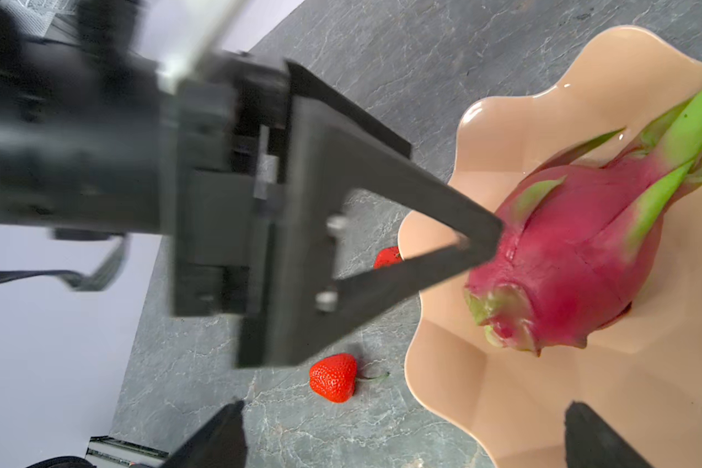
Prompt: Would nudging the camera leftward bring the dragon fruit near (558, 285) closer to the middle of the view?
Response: no

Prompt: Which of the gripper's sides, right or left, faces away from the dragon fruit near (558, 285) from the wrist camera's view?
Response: left

